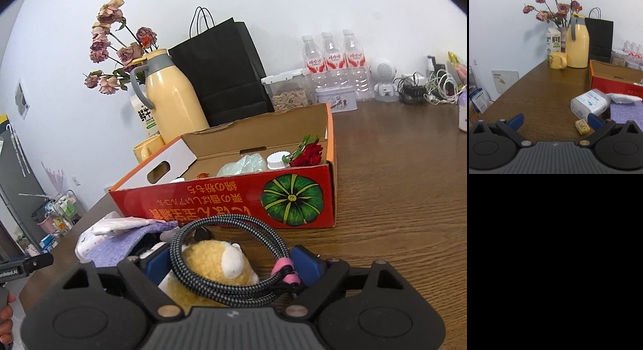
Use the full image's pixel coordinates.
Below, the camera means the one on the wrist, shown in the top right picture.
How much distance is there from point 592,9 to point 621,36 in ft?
0.999

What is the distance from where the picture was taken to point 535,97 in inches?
12.01

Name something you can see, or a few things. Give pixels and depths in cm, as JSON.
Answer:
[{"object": "purple cloth", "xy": [629, 113], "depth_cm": 16.6}, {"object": "brown worktop", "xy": [543, 91], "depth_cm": 33.8}, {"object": "black paper bag", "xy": [599, 40], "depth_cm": 57.1}, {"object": "yellow jug", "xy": [576, 44], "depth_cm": 49.5}, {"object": "yellow mug", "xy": [558, 60], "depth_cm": 50.5}, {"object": "small yellow block", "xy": [582, 127], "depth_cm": 19.0}]

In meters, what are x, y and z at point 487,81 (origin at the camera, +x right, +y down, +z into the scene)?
(-0.977, -0.087, 1.184)

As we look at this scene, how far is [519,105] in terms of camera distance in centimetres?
26.7

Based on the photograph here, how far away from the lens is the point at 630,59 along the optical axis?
0.605 meters

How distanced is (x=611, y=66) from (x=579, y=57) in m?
0.183

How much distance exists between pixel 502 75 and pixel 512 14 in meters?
0.683

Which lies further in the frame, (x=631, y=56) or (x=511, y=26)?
(x=511, y=26)

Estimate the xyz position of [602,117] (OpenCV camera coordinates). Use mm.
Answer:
(115, 76, 222)

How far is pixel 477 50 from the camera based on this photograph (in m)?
0.980

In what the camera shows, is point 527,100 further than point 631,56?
No

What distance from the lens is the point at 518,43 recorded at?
83.7 cm

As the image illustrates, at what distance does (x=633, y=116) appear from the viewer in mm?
159

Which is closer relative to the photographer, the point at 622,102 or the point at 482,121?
the point at 482,121

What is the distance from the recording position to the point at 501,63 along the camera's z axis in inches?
38.93

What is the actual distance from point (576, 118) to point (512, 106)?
0.180 m

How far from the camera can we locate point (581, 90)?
1.132ft
